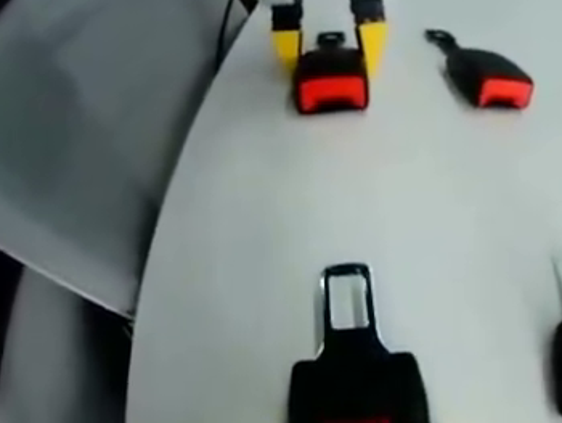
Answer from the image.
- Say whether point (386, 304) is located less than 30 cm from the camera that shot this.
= yes
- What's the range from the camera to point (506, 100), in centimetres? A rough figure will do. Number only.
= 21
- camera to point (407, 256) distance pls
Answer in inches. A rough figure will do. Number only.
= 6
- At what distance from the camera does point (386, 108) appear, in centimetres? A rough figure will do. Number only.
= 23
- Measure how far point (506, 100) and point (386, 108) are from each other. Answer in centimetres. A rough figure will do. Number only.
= 9
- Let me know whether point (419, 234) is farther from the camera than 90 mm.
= yes
